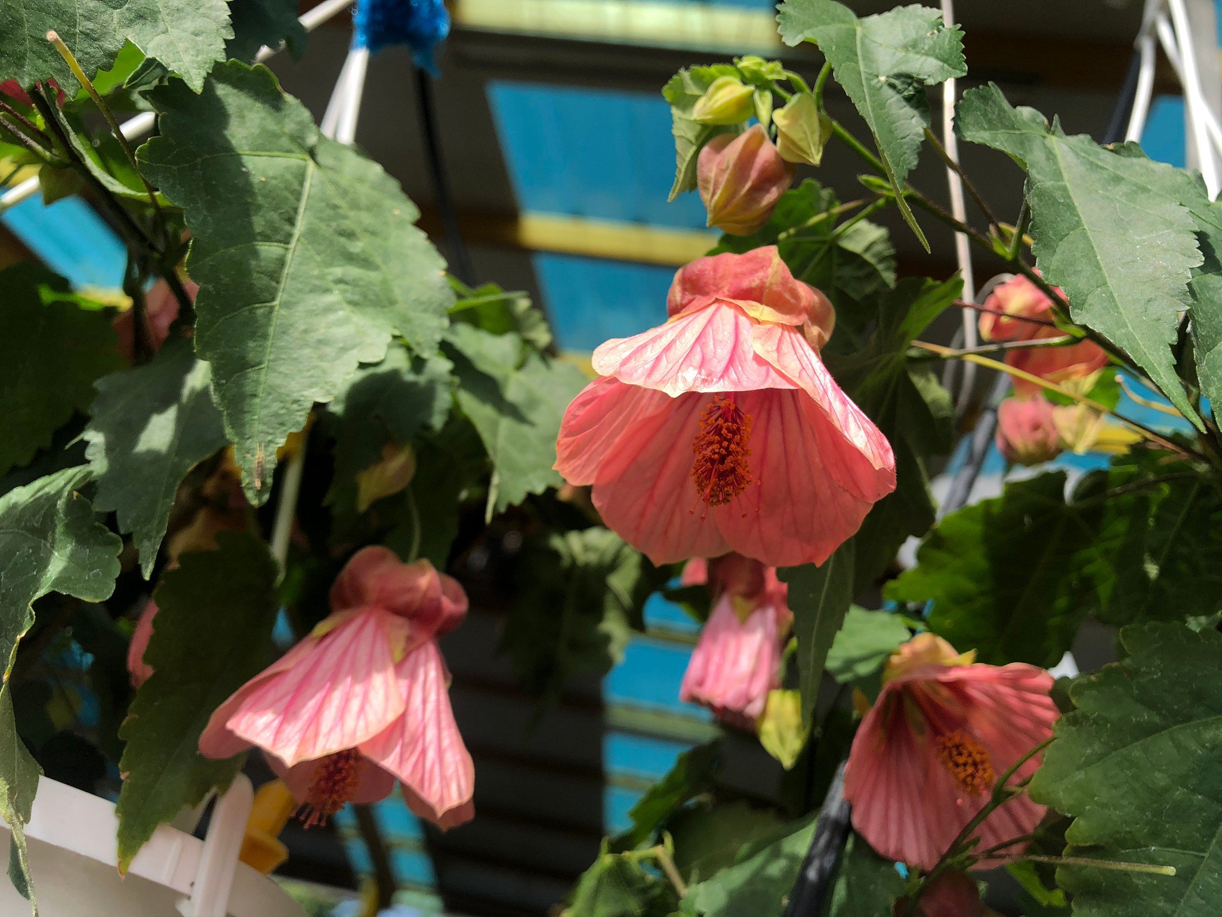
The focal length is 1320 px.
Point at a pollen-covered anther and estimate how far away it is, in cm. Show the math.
Pixel: (722, 452)
Opposite edges: (720, 505), (725, 396)
Apparent size = sqrt((725 - 720)^2 + (505 - 396)^2) = 109 px
True size ≈ 1.9 cm
Depth = focal length * true size / apparent size = 1320 * 1.9 / 109 = 23.0 cm
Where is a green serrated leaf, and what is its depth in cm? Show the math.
Pixel: (289, 256)
Opposite edges: (230, 61), (329, 399)
Apparent size = sqrt((329 - 230)^2 + (399 - 61)^2) = 352 px
True size ≈ 6.2 cm
Depth = focal length * true size / apparent size = 1320 * 6.2 / 352 = 23.2 cm
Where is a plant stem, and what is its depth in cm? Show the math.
Pixel: (1062, 393)
Opposite edges: (913, 341), (1204, 456)
Apparent size = sqrt((1204 - 913)^2 + (456 - 341)^2) = 313 px
True size ≈ 6.3 cm
Depth = focal length * true size / apparent size = 1320 * 6.3 / 313 = 26.6 cm
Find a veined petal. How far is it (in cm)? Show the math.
Pixel: (692, 354)
Opposite edges: (592, 360), (790, 325)
Apparent size = sqrt((790 - 592)^2 + (360 - 325)^2) = 201 px
True size ≈ 3.2 cm
Depth = focal length * true size / apparent size = 1320 * 3.2 / 201 = 21.0 cm
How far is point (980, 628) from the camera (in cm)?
28.7
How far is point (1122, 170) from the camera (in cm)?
22.6
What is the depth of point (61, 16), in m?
0.212
